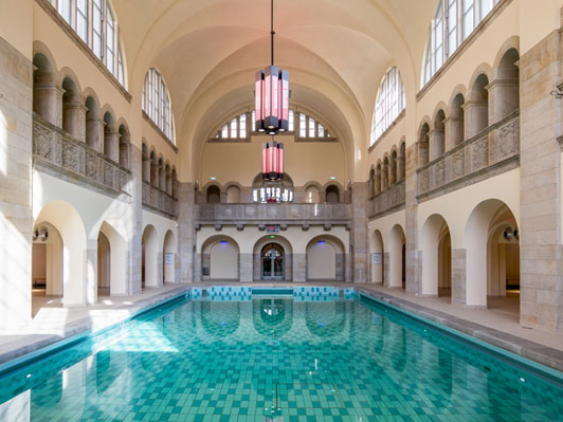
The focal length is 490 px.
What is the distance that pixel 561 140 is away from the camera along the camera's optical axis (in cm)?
901

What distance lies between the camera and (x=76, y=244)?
1373cm

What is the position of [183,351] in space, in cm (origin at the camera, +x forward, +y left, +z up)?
(925, 185, -266)

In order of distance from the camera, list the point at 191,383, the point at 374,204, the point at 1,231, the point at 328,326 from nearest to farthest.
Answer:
1. the point at 191,383
2. the point at 1,231
3. the point at 328,326
4. the point at 374,204

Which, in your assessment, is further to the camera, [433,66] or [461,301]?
[433,66]

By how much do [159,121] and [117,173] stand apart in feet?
21.7

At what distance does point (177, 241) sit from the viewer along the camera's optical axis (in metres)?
26.2

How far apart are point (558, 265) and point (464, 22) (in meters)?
7.94

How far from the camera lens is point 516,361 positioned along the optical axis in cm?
771

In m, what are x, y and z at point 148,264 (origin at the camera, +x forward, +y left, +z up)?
(21.66, 5.89, -2.39)

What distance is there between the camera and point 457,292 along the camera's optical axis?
547 inches

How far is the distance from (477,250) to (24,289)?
11123 mm

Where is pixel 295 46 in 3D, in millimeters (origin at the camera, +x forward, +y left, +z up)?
(22799, -651, 7647)

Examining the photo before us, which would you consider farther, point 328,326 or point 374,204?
point 374,204

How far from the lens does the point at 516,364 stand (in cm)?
769

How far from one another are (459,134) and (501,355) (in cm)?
817

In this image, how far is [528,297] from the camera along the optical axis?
32.5 feet

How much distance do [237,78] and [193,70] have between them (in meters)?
3.31

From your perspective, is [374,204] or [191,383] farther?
[374,204]

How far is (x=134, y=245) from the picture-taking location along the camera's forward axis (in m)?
17.4

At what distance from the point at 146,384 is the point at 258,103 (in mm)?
8378

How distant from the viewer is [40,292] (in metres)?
19.9

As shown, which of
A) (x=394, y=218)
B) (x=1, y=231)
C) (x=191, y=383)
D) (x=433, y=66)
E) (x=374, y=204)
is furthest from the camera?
(x=374, y=204)
